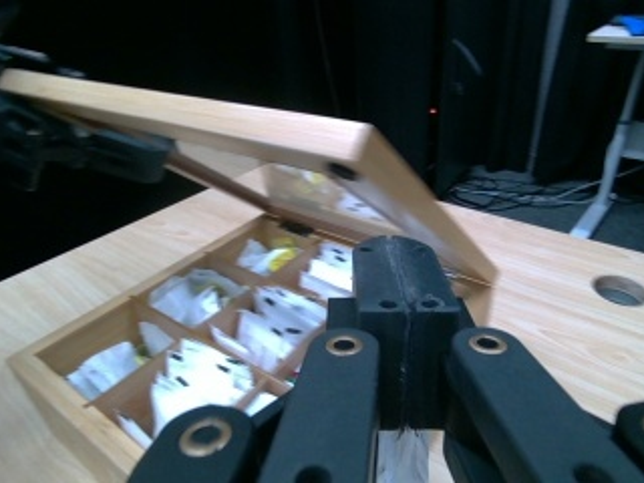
With the open box at x=51, y=375 set to zero depth, pixel x=538, y=242 sits at twenty-two centimetres.
The estimated depth of the lid at x=200, y=121 from the camera is sixteen centimetres.
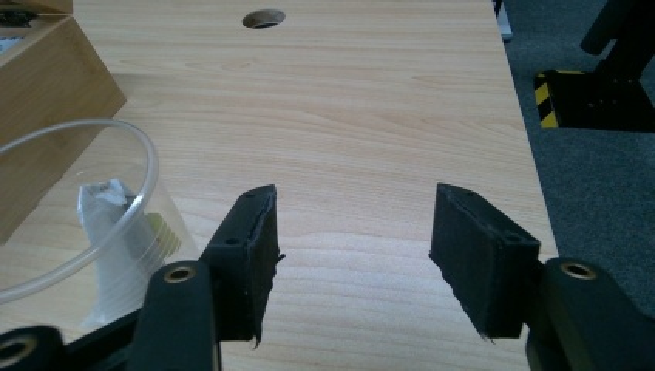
The estimated depth of pixel x=71, y=116 from the camera is twenty-five centimetres.
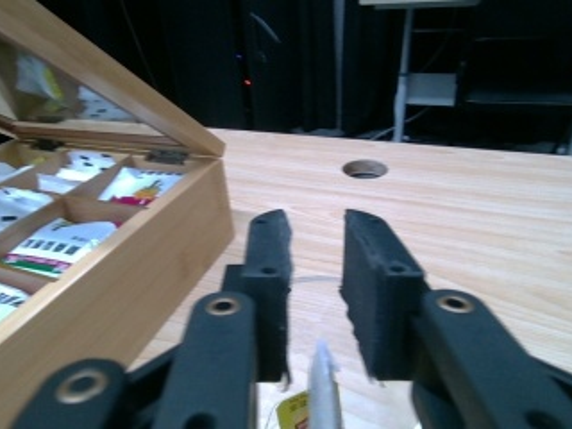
The estimated depth of pixel x=33, y=279 from the camera is nineteen centimetres.
